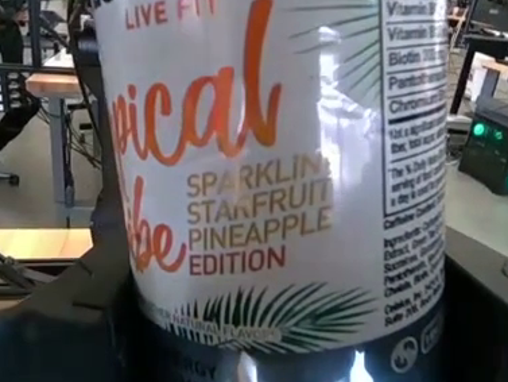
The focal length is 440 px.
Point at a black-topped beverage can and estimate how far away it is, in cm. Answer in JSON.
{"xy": [271, 12], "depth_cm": 5.7}
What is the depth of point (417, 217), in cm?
6.8
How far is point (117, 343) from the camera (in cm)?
7.2
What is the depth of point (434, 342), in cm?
7.3
